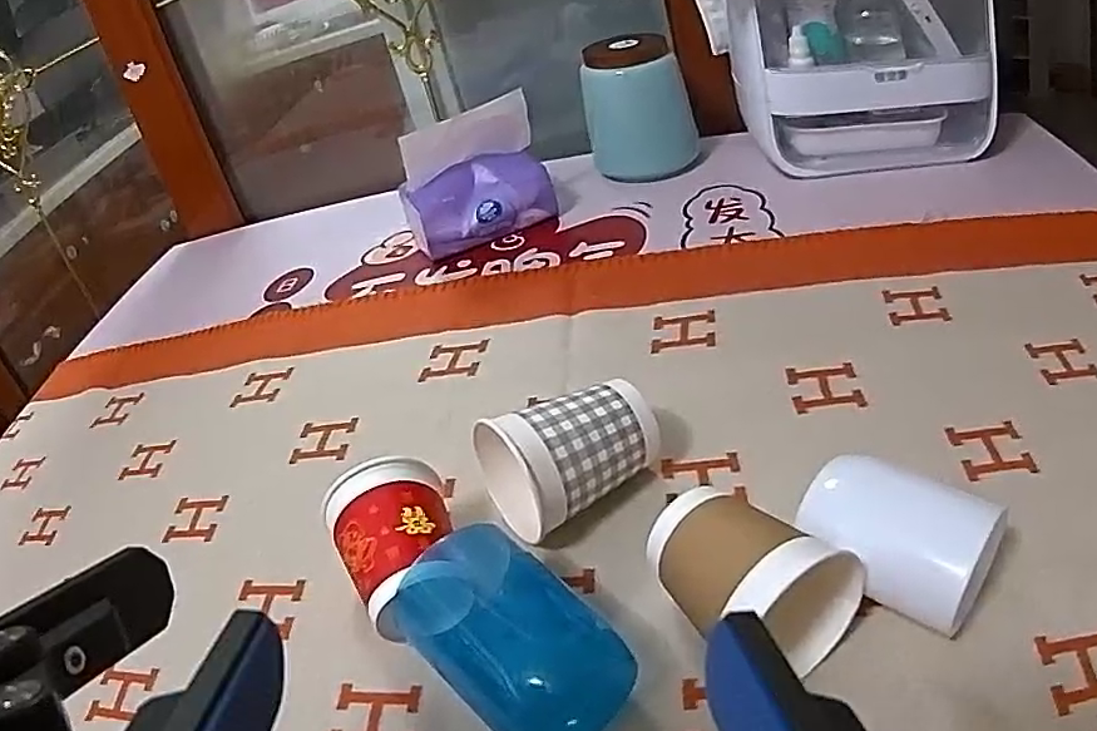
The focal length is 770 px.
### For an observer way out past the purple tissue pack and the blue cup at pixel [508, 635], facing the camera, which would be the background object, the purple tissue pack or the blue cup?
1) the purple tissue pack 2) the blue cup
2)

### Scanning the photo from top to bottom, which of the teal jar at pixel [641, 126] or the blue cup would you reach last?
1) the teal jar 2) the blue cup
2)

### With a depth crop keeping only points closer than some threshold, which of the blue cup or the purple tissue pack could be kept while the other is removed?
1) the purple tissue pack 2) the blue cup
2)

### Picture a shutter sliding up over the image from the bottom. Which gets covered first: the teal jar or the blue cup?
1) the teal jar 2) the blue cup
2)

